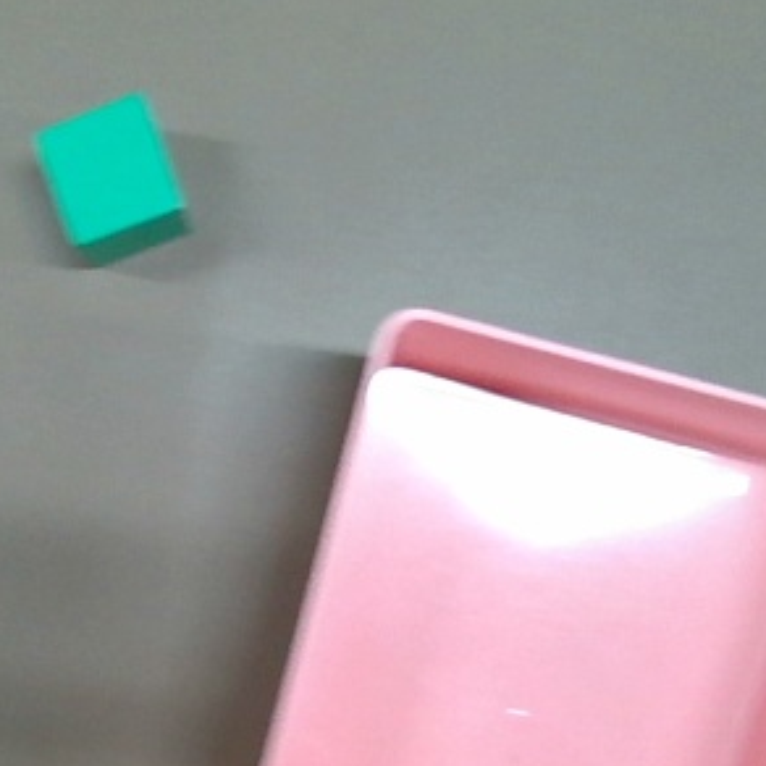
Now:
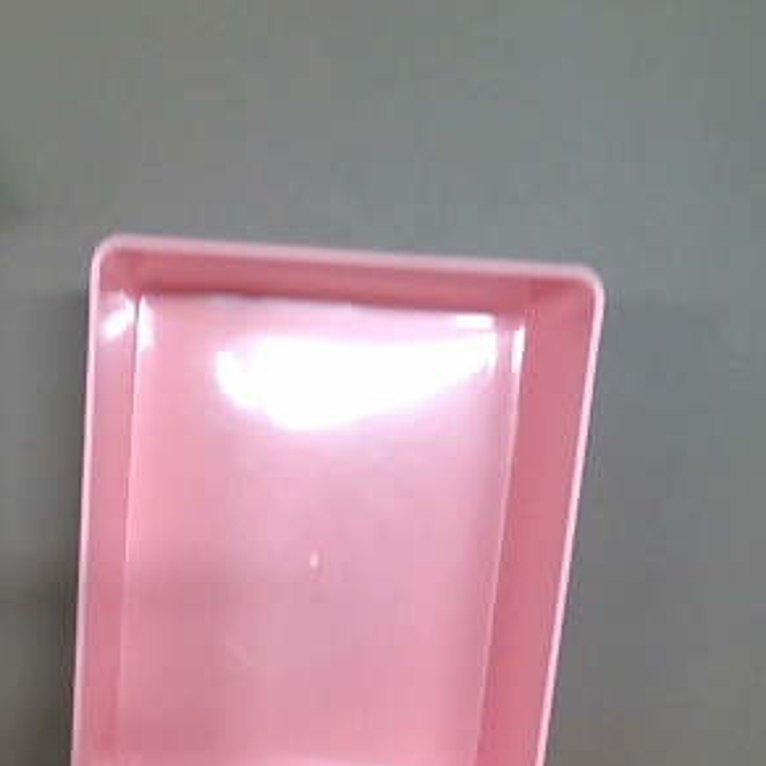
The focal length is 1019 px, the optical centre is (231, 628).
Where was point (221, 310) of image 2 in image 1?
[468, 403]
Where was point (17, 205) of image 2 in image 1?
[255, 234]
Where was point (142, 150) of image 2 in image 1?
[419, 198]
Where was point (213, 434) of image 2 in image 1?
[433, 545]
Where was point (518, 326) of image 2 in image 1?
out of view
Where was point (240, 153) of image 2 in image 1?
[533, 223]
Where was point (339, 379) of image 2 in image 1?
[595, 508]
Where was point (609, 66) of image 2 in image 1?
out of view
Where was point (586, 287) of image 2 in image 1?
out of view
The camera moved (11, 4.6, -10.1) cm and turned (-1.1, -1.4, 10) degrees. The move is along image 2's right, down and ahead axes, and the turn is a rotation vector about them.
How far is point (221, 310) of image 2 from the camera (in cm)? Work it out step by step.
Same point in image 1: (468, 403)
Lens distortion: small
Corrected for the turn = (468, 403) rotated by (1.1, 1.4, -10) degrees = (451, 341)
Shift in x = 451 - 221 = 230 px
Pixels from centre = 451 - 231 = 220 px
Depth = (focal length × move right - pixels from centre × move ahead) / shift = (1019 × 11 - 220 × (-10.1)) / 230 = (11209 - (-2222)) / 230 = 13431 / 230 = 58.4 cm
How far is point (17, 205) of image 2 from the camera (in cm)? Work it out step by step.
Same point in image 1: (255, 234)
Lens distortion: small
Corrected for the turn = (255, 234) rotated by (1.1, 1.4, -10) degrees = (209, 211)
Shift in x = 209 - 17 = 192 px
Pixels from centre = 209 - 231 = -22 px
Depth = (focal length × move right - pixels from centre × move ahead) / shift = (1019 × 11 - (-22) × (-10.1)) / 192 = (11209 - 222.2) / 192 = 10986.8 / 192 = 57.2 cm
